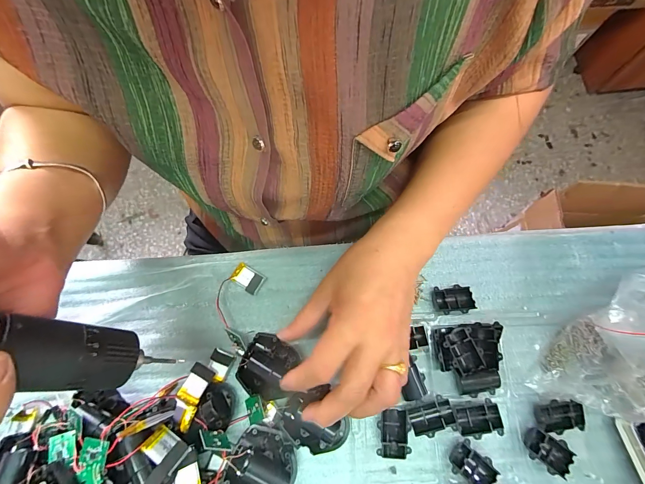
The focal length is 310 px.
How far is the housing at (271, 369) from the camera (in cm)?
28.3
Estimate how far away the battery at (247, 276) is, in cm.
31.5
